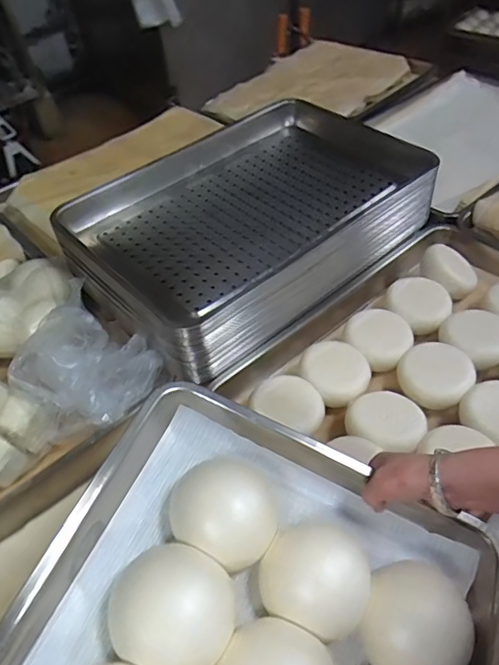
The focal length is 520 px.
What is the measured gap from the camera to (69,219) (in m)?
0.898

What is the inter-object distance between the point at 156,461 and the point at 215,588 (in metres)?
0.148

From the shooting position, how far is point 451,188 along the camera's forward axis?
56.54 inches

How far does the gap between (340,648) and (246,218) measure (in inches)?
26.64

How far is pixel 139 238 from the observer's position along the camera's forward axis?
903 mm

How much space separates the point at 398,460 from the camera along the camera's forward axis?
0.511 m

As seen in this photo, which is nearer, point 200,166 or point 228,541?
point 228,541

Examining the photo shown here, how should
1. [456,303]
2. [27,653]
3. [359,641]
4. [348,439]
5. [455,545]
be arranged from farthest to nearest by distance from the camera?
[456,303]
[348,439]
[455,545]
[359,641]
[27,653]

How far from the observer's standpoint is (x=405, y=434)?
2.194ft

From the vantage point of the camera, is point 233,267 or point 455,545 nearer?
point 455,545

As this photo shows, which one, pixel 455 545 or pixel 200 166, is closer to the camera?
pixel 455 545

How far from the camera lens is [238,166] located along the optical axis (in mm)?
1036

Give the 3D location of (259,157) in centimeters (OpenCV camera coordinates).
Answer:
(1.9, -35.6, 105.6)

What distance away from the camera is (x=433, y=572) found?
491 millimetres

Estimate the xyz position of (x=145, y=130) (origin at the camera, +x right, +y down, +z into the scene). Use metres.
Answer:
(-0.264, -0.513, 1.324)

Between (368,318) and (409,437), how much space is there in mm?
199

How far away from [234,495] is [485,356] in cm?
45.7

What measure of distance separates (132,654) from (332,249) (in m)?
0.621

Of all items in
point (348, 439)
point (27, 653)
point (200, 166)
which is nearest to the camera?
point (27, 653)

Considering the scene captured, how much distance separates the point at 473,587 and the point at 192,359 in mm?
436

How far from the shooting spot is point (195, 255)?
2.836 ft

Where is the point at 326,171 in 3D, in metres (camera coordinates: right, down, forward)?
(0.149, -0.312, 1.010)

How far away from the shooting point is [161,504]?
20.73 inches
